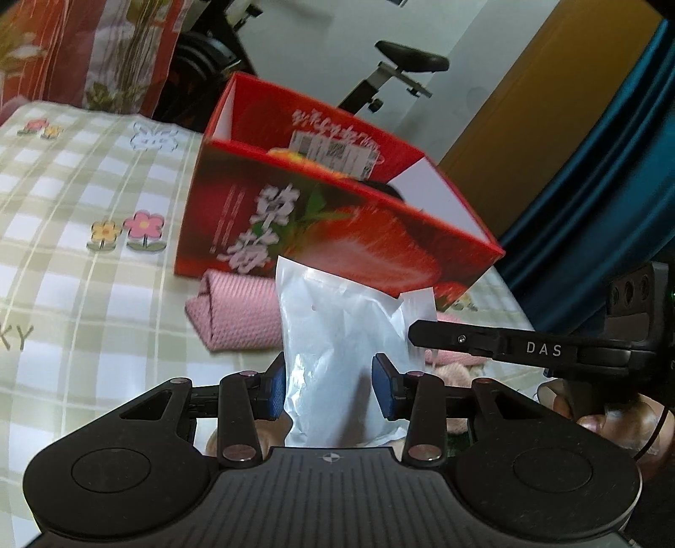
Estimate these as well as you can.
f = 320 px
Operator: Using depth, how far is pixel (x=535, y=284) from the white plastic packet seen at (x=337, y=337) in mm? Leave out the unit. Write "n/a" for anything that's not in the picture.
Robot: 894
Operator: Checking: how far is the exercise bike seen at (x=401, y=71) from my camera right now in mm? Leave out the unit. Write "n/a" for anything that's not in the picture.
Robot: 834
Operator: What's the depth of pixel (x=195, y=472) in this frame in mm? Leave out the unit.
Robot: 50
Operator: how far away is pixel (x=141, y=211) from pixel (x=490, y=126)
Measure in mm. Leave out the unit.
Robot: 786
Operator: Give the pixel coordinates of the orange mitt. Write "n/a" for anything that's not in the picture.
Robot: n/a
